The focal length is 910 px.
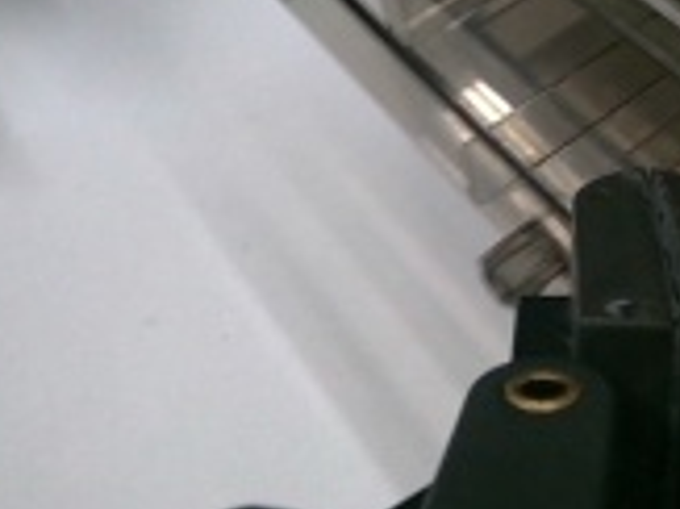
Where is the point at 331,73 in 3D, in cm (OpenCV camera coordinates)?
(-0.2, -5.7, 28.8)

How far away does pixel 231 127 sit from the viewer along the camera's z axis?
288 millimetres

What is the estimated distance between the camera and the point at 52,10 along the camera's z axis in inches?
13.39

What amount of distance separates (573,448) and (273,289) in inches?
7.63

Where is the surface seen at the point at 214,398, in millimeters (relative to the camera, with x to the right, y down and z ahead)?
(-29, 35, 243)

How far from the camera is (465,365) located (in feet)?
0.738

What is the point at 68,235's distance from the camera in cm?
28.4

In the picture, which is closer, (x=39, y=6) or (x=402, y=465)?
(x=402, y=465)

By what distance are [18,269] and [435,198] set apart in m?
0.120

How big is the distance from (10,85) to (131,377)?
0.411ft

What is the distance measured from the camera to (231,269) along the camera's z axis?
261 mm

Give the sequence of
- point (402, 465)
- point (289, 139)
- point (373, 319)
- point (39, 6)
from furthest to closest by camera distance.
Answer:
point (39, 6) > point (289, 139) > point (373, 319) > point (402, 465)

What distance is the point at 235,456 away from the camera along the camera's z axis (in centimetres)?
23.3

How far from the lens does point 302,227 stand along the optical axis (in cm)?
26.1

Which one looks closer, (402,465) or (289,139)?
(402,465)

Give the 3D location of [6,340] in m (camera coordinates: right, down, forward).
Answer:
(-0.086, 0.022, 0.271)

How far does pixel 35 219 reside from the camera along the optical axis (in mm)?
291

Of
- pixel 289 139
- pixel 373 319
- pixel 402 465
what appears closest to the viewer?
pixel 402 465

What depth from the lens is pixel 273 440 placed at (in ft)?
0.761

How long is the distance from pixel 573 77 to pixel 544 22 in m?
0.012

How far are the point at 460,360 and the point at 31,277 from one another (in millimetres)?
127
